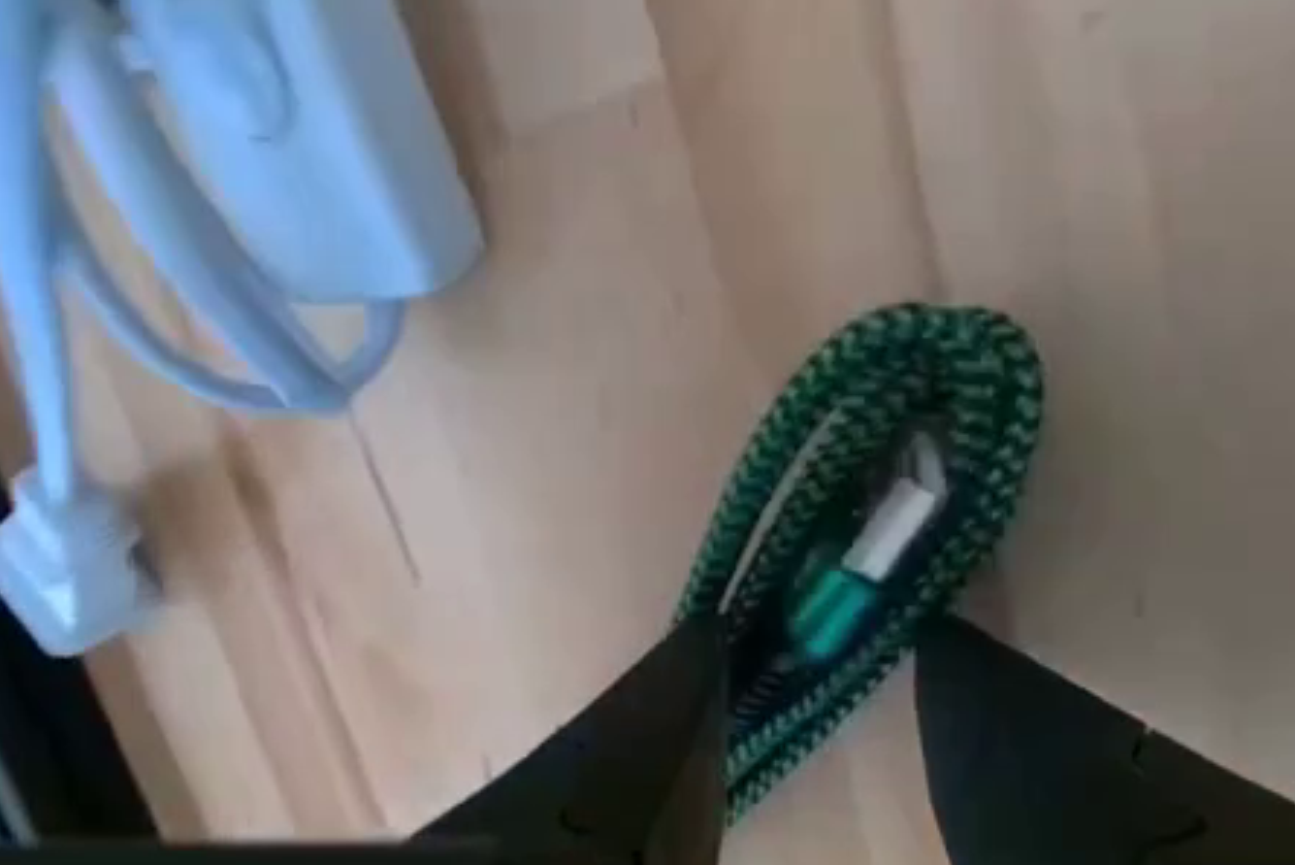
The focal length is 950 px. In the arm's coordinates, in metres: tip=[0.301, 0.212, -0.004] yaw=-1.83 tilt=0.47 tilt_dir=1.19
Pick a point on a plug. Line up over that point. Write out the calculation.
Plug: at (897, 528)
Going straight down, the gripper lands at: (831, 661)
Gap right in the picture ≈ 0.008 m
Gap up in the picture ≈ 0.019 m
Picture right, in the arm's axes = (cos(yaw), sin(yaw)) = (cos(-1.83), sin(-1.83)) = (-0.256, -0.967)
Picture up, in the arm's axes = (-sin(yaw), cos(yaw)) = (0.967, -0.256)
Move = gap right × picture right + gap up × picture up = 0.008 × (-0.256, -0.967) + 0.019 × (0.967, -0.256) = (0.016, -0.013) m
Target = tip + move = (0.301, 0.212) + (0.016, -0.013) = (0.317, 0.199) m
Length of the move = √(0.016² + (-0.013)²) = 0.021 m
Lined up to begin with (within 0.02 m)? 0.021 ≥ 0.02, so no
